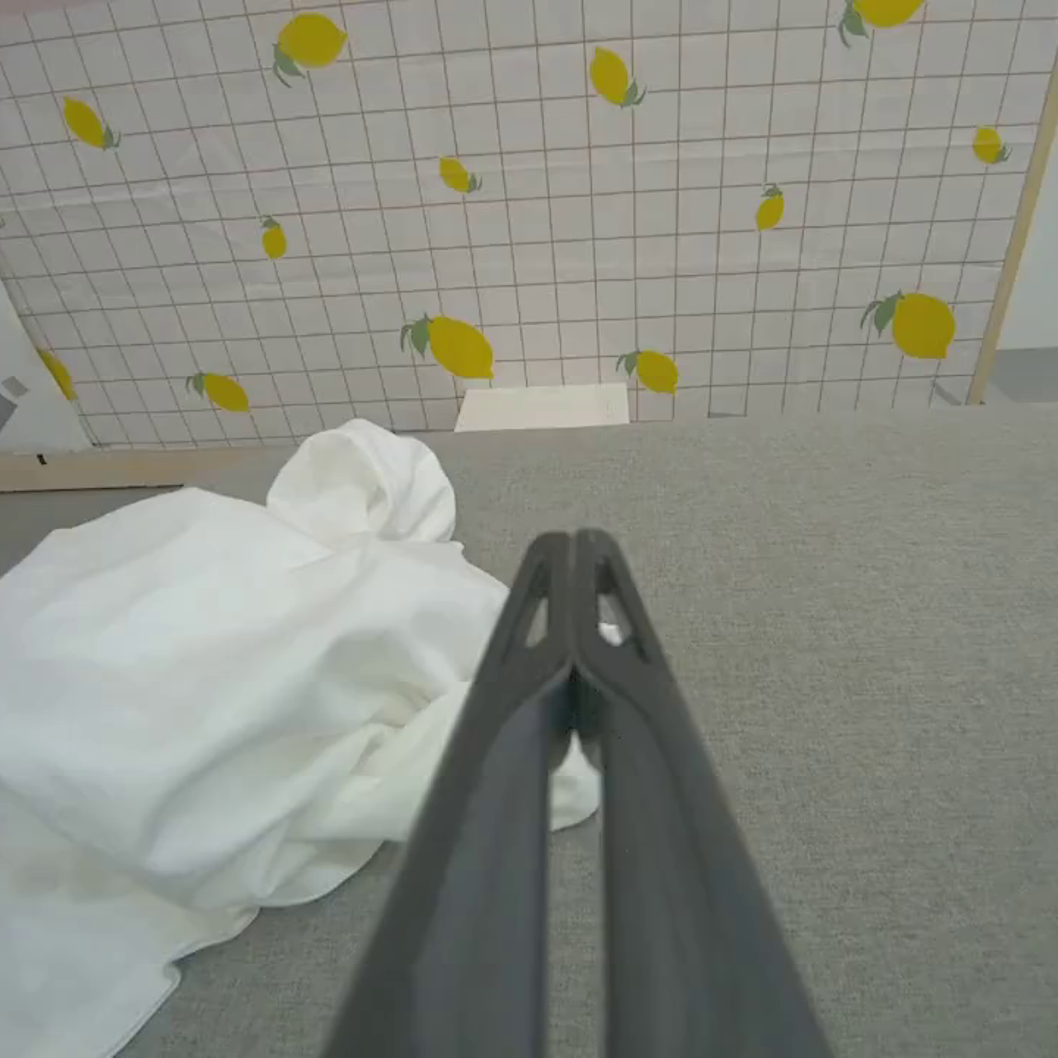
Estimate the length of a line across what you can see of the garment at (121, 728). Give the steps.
True size ≈ 12.7 cm
Endpoints: (4, 573), (259, 910)
Apparent size = sqrt((259 - 4)^2 + (910 - 573)^2) = 423 px
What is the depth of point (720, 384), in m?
0.973
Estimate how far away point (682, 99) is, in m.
0.774
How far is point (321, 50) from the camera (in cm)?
76.1
